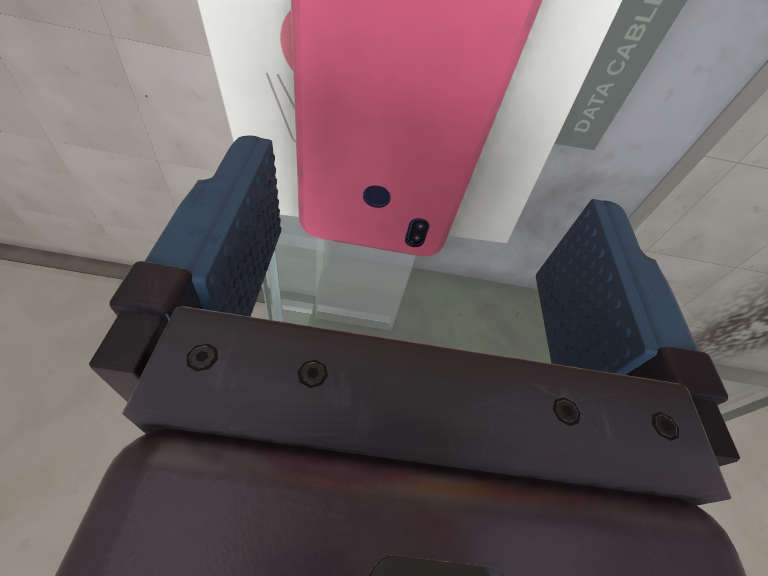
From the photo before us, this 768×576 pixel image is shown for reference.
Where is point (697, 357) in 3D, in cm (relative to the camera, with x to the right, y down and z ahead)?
(6.7, 1.5, 8.4)

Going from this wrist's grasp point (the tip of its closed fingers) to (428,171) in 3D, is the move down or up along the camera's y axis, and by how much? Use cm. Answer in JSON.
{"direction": "up", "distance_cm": 2.9}

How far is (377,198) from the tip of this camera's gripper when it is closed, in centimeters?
7.1

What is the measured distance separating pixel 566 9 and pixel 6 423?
2.129 meters

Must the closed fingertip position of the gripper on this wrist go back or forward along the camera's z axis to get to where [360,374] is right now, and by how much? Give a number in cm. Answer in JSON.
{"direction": "back", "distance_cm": 6.4}

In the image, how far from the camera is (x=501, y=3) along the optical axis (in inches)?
4.91

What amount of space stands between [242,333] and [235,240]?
34 mm

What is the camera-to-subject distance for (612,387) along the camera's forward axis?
0.070 meters

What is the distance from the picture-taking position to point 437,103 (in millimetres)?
152

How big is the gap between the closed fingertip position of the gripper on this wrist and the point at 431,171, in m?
0.058

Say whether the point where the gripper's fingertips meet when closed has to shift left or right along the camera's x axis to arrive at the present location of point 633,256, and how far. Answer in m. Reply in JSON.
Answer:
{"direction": "right", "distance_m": 0.053}

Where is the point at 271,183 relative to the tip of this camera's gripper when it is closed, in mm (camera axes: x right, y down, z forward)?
(-46, -7, -14)

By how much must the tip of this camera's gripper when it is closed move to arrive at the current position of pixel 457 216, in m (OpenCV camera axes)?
(0.027, -0.015, 0.082)

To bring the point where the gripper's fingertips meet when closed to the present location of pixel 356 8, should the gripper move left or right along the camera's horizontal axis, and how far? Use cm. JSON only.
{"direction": "left", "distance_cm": 2.2}

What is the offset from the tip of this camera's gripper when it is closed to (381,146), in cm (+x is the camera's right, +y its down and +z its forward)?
(-1.4, -3.8, 4.1)

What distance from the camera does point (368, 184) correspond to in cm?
18.6

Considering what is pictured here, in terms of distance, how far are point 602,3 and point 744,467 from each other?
2.553m

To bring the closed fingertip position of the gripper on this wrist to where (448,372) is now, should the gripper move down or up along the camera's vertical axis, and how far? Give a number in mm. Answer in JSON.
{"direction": "down", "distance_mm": 38}

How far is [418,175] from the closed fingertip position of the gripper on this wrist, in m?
0.058

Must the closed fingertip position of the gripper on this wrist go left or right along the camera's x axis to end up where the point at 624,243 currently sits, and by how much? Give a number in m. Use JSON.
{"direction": "right", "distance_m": 0.052}
